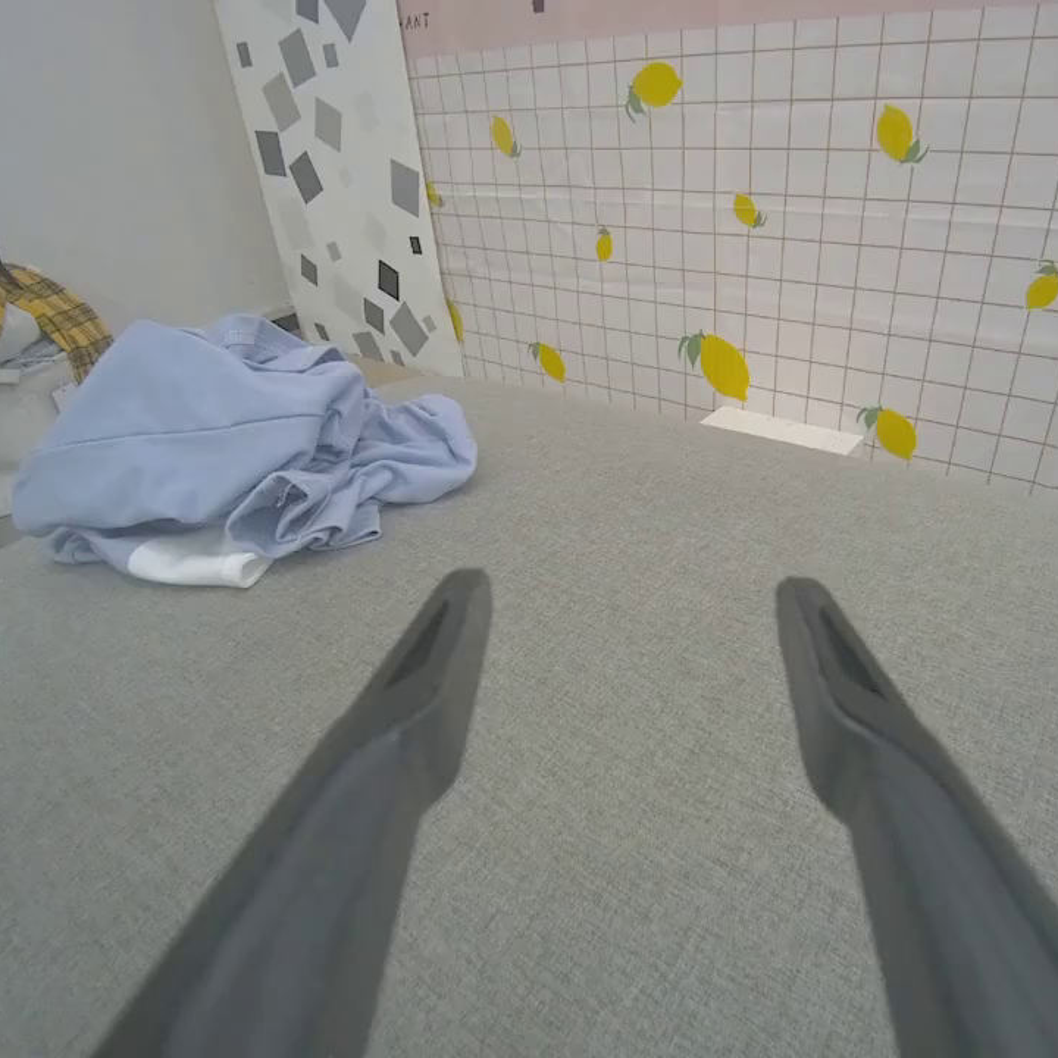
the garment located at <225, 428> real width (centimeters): 23
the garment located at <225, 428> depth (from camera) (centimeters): 37
